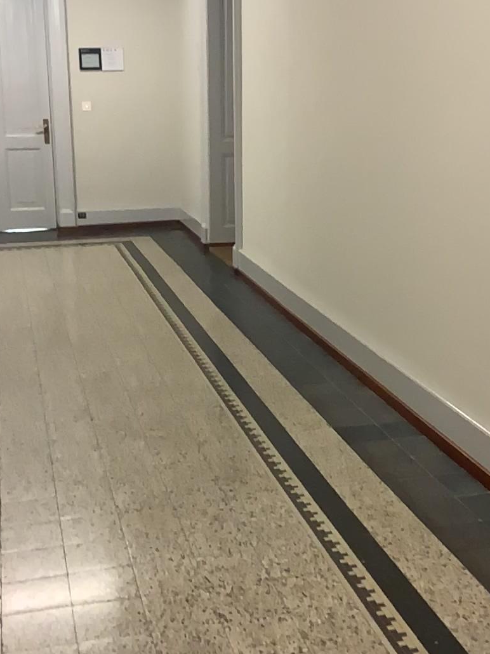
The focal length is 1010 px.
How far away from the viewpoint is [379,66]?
4619mm

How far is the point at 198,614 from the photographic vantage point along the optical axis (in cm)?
292

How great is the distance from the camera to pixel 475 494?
3.67 metres

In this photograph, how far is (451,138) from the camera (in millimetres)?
3953

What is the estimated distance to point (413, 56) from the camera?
425cm

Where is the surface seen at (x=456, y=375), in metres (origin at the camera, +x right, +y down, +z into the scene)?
(0.85, 0.20, 4.09)

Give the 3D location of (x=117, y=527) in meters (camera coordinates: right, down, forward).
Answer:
(-0.43, 0.68, 3.45)

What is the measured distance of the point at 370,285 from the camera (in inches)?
195

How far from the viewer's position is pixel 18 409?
4604 millimetres

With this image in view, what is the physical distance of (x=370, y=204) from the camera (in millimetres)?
4856

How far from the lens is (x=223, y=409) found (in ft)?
15.0

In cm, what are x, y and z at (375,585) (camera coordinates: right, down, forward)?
(39, 77, 306)
